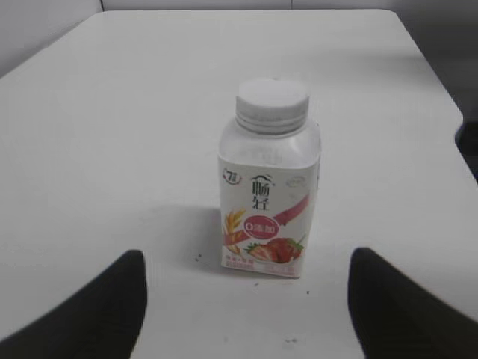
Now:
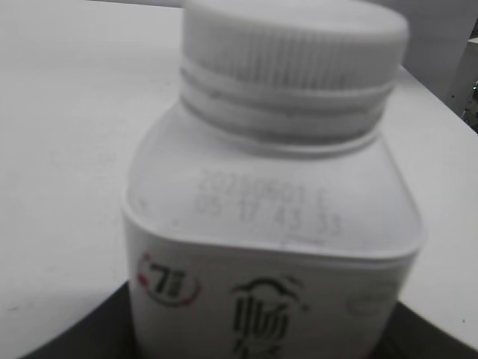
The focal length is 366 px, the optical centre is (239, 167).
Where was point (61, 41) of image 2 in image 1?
[159, 52]
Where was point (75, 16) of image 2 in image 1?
[164, 28]
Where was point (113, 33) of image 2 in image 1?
[194, 41]
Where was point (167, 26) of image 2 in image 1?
[233, 30]
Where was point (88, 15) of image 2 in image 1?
[173, 25]
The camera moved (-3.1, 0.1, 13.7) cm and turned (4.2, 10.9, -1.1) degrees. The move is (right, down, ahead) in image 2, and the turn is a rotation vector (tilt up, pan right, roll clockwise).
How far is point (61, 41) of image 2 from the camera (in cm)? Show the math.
Match in image 1: (159, 52)
Lens distortion: small
With the camera's turn undone = (159, 52) rotated by (-4.2, -10.9, 1.1) degrees = (87, 73)
Parallax in y = 73 - 41 = 32 px
Pixels from centre = 73 - 167 = -94 px
Depth = (focal length · move down - pixels from centre · move ahead) / parallax = (366 · 0.1 - (-94) · 13.7) / 32 = (36.6 - (-1287.8)) / 32 = 1324.4 / 32 = 41.4 cm
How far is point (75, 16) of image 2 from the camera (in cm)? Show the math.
Match in image 1: (164, 28)
Lens distortion: small
With the camera's turn undone = (164, 28) rotated by (-4.2, -10.9, 1.1) degrees = (93, 49)
Parallax in y = 49 - 16 = 33 px
Pixels from centre = 49 - 167 = -118 px
Depth = (focal length · move down - pixels from centre · move ahead) / parallax = (366 · 0.1 - (-118) · 13.7) / 33 = (36.6 - (-1616.6)) / 33 = 1653.2 / 33 = 50.1 cm
